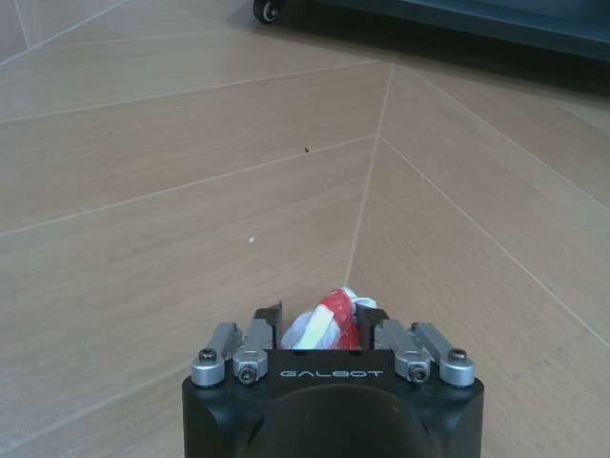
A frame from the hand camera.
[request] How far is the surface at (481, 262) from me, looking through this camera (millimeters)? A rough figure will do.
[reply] ~282mm
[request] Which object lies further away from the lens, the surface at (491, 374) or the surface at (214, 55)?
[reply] The surface at (214, 55)
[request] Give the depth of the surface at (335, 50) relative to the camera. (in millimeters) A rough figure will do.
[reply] ~487mm
